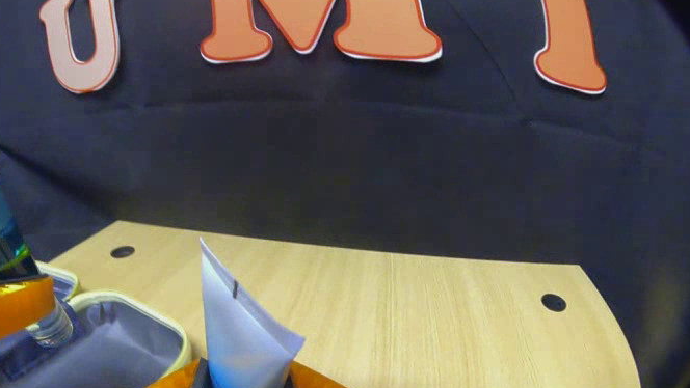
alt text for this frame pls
A light wood table in front of a dark cloth backdrop with orange letters, with grey bins at the left and a pale tube-like item at the bottom.
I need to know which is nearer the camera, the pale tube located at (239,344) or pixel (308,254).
the pale tube located at (239,344)
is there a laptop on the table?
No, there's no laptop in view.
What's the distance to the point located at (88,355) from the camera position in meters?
about 0.273m
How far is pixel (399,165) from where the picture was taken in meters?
about 0.512m
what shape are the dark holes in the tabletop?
They're round, looking slightly oval from this angle.
